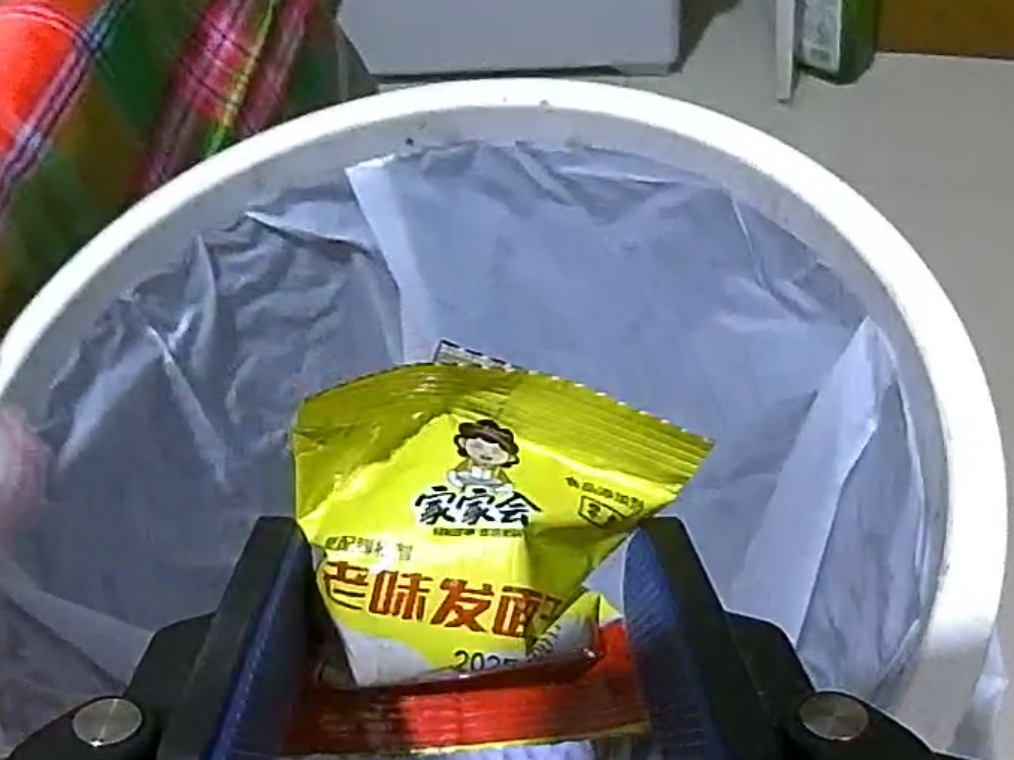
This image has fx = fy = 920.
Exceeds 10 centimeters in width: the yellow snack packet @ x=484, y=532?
No
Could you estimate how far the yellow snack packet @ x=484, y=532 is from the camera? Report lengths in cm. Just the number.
10.8
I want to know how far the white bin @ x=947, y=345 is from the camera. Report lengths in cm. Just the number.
17.2
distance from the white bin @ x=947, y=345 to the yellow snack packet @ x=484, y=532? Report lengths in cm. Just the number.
11.9
